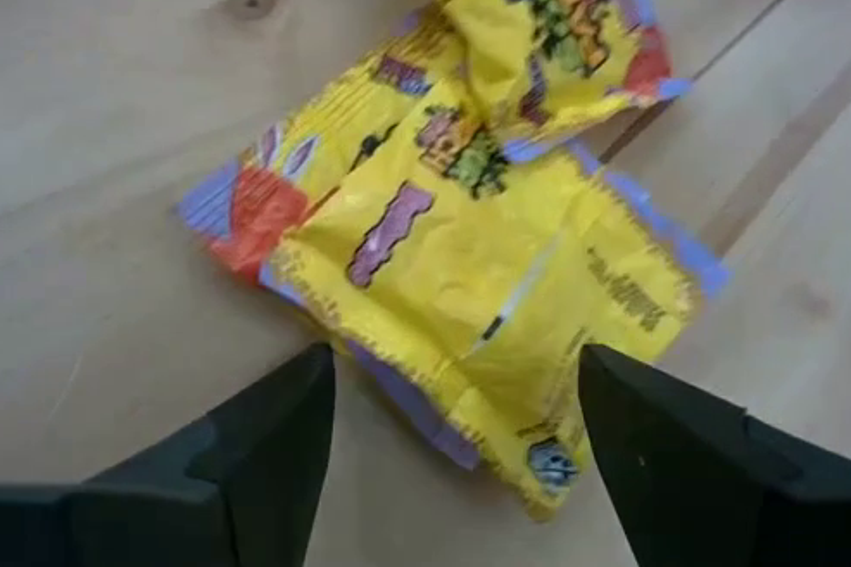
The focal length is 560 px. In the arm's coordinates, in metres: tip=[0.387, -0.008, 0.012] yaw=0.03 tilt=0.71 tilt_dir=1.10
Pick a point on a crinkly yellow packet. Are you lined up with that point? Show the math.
Crinkly yellow packet: pixel (475, 263)
Going straight down, the gripper lands at: (460, 367)
Offset right in the image ≈ 0.003 m
Offset up in the image ≈ 0.020 m
Image right, in the arm's axes = (cos(yaw), sin(yaw)) = (cos(0.03), sin(0.03)) = (1.000, 0.030)
Image up, in the arm's axes = (-sin(yaw), cos(yaw)) = (-0.030, 1.000)
Move = offset right × image right + offset up × image up = 0.003 × (1.000, 0.030) + 0.020 × (-0.030, 1.000) = (0.002, 0.020) m
Goal = tip + move = (0.387, -0.008) + (0.002, 0.020) = (0.389, 0.012) m
Length of the move = √(0.002² + 0.020²) = 0.02010 m
Lined up (within 0.02 m)? 0.02010 ≥ 0.02, so no
